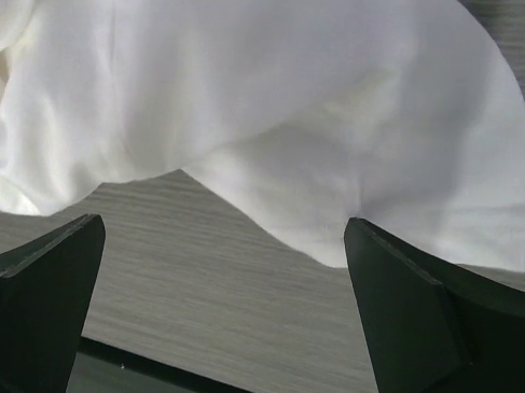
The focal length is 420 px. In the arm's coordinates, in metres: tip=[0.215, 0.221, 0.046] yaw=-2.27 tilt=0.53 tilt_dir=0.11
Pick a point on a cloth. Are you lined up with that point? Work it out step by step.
Cloth: pixel (278, 59)
Where the gripper would land: (241, 201)
Error right in the image ~ 0.011 m
Error up in the image ~ 0.055 m
Image right, in the arm's axes = (cos(yaw), sin(yaw)) = (cos(-2.27), sin(-2.27)) = (-0.644, -0.765)
Image up, in the arm's axes = (-sin(yaw), cos(yaw)) = (0.765, -0.644)
Move = error right * image right + error up * image up = 0.011 * (-0.644, -0.765) + 0.055 * (0.765, -0.644) = (0.035, -0.044) m
Target = tip + move = (0.215, 0.221) + (0.035, -0.044) = (0.250, 0.177) m
Length of the move = sqrt(0.035**2 + (-0.044)**2) = 0.056 m
Lined up (within 0.02 m)? 0.056 >= 0.02, so no
